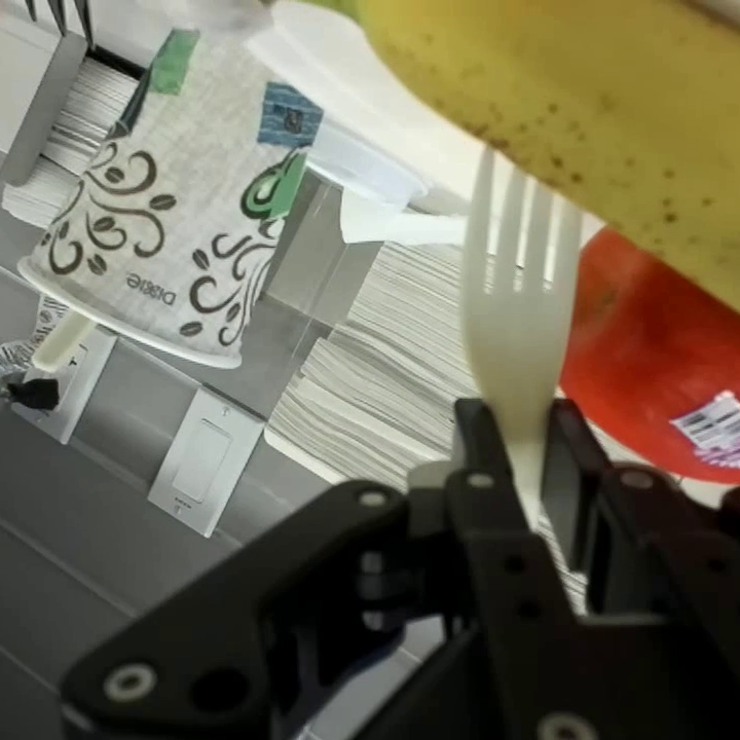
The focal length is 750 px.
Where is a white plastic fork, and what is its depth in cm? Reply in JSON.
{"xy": [512, 311], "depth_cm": 16.7}
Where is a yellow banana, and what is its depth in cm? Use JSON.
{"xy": [635, 101], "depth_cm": 12.9}
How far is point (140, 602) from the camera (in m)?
0.69
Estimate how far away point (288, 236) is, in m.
0.62
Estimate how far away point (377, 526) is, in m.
0.11
